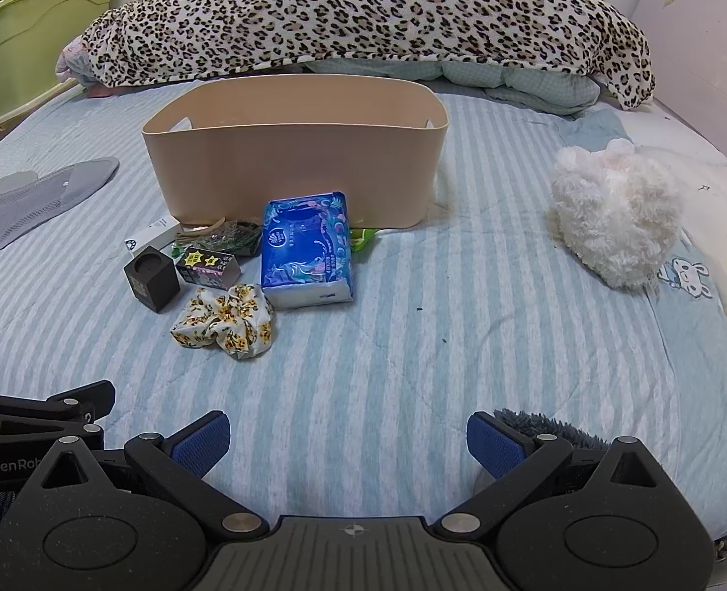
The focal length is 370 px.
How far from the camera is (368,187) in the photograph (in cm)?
33.0

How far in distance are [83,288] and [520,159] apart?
61.4 cm

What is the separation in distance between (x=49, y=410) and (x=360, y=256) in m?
0.28

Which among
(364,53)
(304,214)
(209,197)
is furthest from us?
(364,53)

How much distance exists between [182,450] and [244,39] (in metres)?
0.87

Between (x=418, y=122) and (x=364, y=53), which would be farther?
(x=364, y=53)

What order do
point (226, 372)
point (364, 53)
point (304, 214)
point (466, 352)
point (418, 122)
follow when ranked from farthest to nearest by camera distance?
point (364, 53) > point (418, 122) > point (304, 214) > point (466, 352) > point (226, 372)

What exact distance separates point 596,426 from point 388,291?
0.21 m

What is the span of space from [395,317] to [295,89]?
1.113 ft

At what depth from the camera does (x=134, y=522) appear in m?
0.05

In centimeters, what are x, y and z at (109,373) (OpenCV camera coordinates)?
(-20.8, 6.0, 24.7)

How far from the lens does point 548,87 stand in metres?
0.67

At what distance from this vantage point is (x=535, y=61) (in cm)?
61.8

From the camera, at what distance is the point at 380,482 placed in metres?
0.22

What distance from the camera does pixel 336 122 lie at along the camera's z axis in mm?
462

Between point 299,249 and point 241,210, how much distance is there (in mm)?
104

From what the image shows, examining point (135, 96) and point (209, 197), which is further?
point (135, 96)

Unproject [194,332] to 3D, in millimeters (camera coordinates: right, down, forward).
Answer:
(-126, 25, 256)

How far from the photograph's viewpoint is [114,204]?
0.40 m

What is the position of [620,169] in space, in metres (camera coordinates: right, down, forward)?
(0.292, -0.151, 0.332)

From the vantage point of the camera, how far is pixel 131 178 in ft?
1.42

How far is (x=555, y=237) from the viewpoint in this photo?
1.276 ft

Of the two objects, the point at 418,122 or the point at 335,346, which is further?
the point at 418,122
